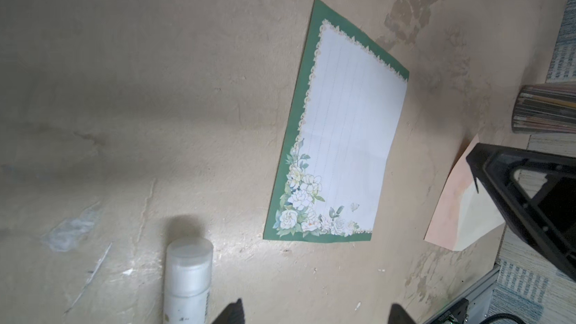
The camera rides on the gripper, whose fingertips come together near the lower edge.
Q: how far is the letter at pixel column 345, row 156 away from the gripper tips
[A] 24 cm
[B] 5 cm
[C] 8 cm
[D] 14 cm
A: D
